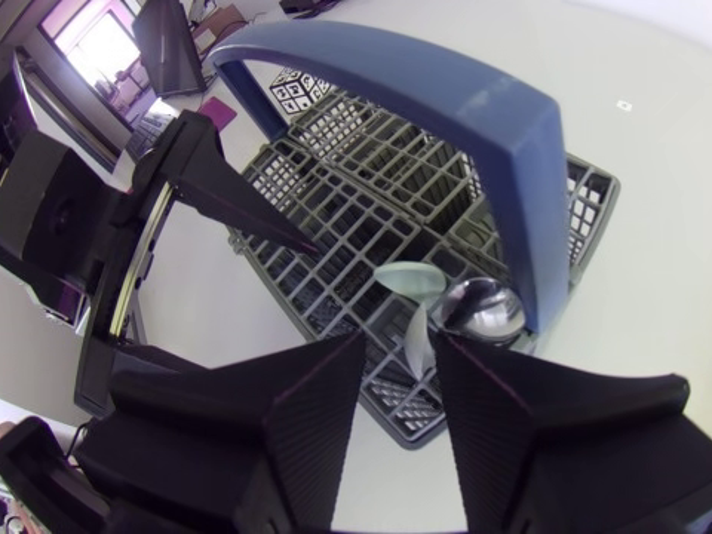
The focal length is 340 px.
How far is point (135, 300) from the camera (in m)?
0.402
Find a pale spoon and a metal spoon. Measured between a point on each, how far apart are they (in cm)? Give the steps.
Pale spoon: pixel (416, 282), depth ≈ 12.6 cm
Metal spoon: pixel (481, 310), depth ≈ 11.8 cm
Gap across the image ≈ 2.5 cm
Depth gap = 12.6 - 11.8 = 0.8 cm
Distance = √(gap across the image² + depth gap²) = √(2.5² + 0.8²) = 2.6 cm
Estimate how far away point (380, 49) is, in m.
0.064
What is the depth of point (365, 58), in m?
0.064
